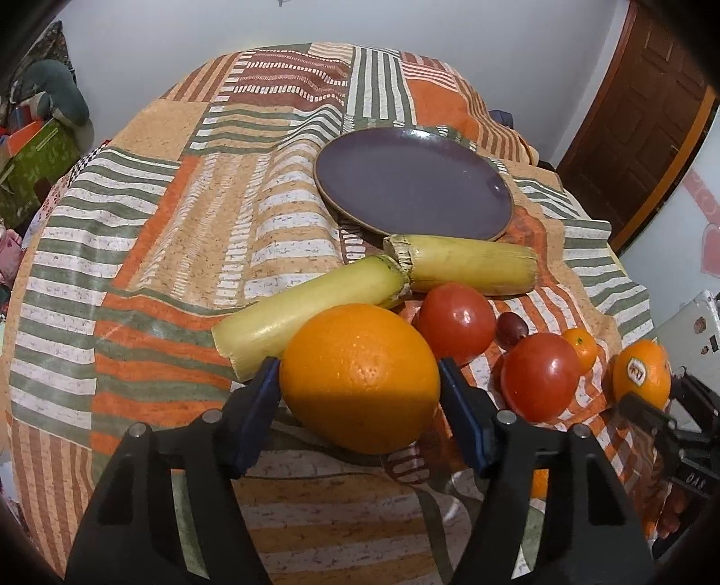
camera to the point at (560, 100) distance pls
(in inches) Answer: Close to 45.5in.
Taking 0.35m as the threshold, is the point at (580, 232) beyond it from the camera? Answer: no
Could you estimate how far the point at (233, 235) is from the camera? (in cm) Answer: Roughly 19.9cm.
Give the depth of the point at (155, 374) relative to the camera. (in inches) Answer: 4.4in from the camera.
